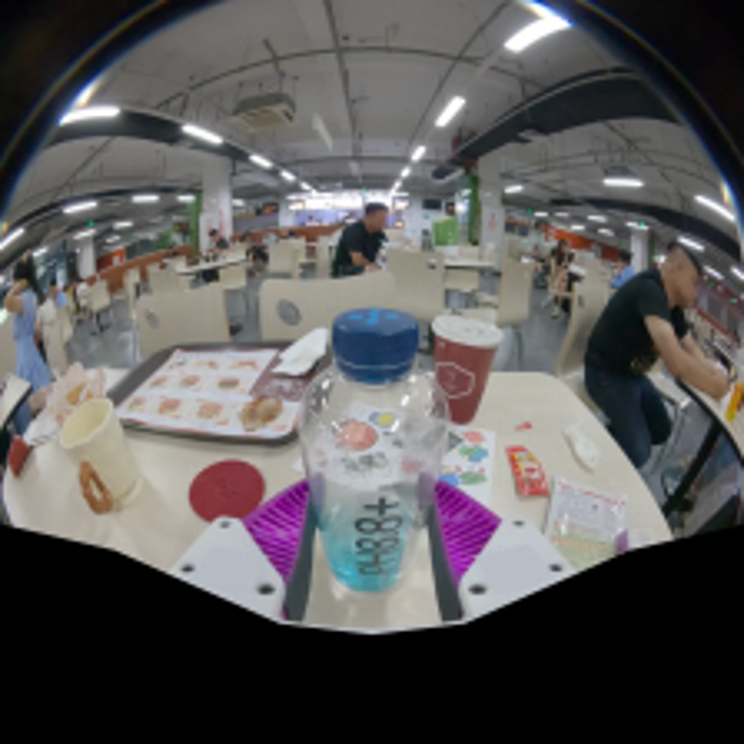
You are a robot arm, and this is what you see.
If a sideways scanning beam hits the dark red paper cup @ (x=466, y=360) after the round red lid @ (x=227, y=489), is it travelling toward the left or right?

right

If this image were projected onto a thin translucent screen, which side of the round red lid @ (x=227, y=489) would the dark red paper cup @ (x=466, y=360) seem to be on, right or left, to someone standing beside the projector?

right

